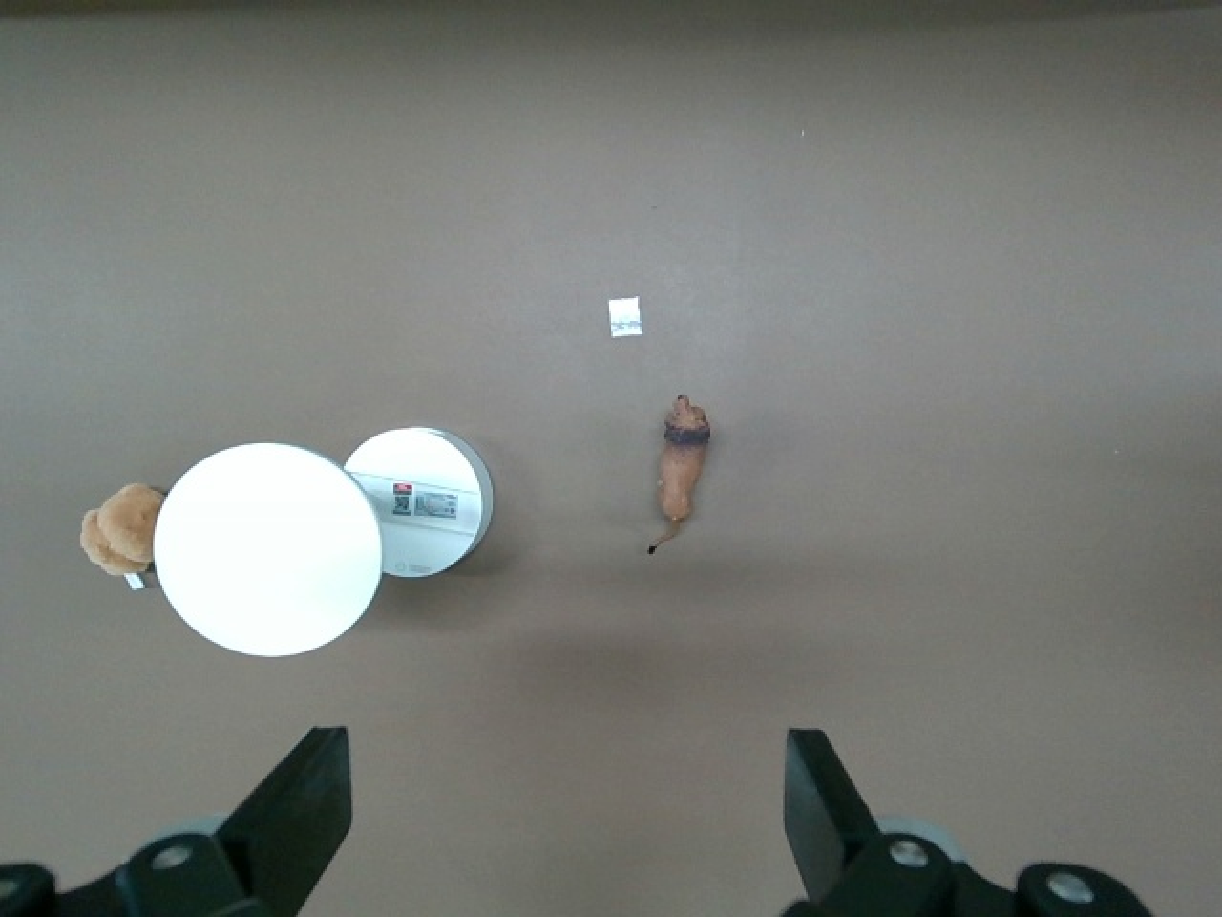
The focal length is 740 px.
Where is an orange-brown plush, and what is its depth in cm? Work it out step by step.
Pixel: (117, 533)
Edges: (110, 573), (127, 485)
Apparent size = √((127 − 110)² + (573 − 485)²) = 90 px
Physical size ≈ 7.2 cm
Distance = focal length × physical size ÷ apparent size = 740 × 7.2 ÷ 90 = 59.2 cm
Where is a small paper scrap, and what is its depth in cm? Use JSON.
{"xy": [625, 310], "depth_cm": 58.0}
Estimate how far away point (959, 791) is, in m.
0.605
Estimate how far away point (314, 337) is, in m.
0.598
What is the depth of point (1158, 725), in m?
0.588
